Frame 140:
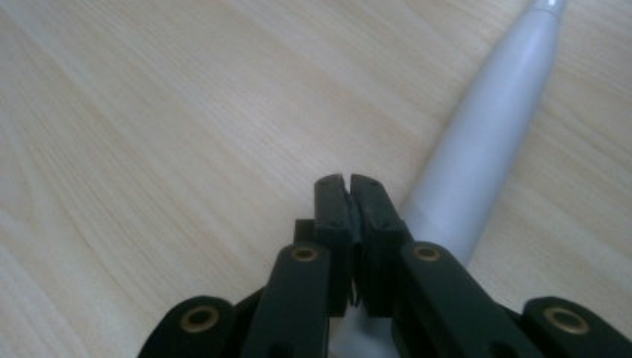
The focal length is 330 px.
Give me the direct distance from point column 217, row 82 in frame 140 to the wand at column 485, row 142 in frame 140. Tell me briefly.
Around 11.4 centimetres, point to point.
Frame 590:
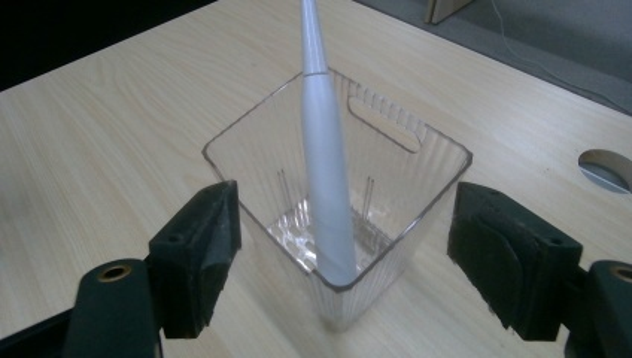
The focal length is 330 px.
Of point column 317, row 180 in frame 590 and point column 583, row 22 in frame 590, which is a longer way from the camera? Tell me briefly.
That would be point column 583, row 22 in frame 590.
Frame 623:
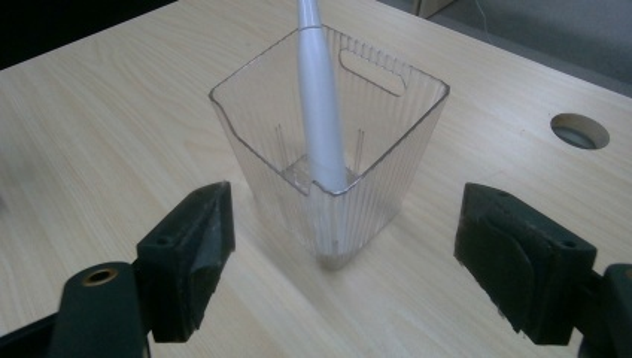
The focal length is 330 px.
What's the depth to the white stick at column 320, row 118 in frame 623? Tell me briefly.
Around 19.5 centimetres.
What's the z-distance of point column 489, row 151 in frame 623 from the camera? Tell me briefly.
About 29.6 centimetres from the camera.
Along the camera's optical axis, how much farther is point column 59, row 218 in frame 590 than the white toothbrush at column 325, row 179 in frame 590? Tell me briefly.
Around 10.4 centimetres deeper.
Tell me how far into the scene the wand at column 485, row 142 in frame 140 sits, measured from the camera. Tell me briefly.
It's about 11.9 centimetres away.
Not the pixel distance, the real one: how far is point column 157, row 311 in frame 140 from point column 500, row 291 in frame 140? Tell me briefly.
The distance is about 11.9 centimetres.
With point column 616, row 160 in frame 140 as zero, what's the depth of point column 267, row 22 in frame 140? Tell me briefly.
About 3.2 centimetres further away.
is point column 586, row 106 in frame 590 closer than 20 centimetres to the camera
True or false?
False.
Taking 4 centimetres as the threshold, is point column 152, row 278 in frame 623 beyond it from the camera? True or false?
True.
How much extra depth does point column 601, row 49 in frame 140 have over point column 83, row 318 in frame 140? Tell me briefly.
Point column 601, row 49 in frame 140 sits 3.3 centimetres further back.
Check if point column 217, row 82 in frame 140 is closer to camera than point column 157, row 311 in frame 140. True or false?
False.
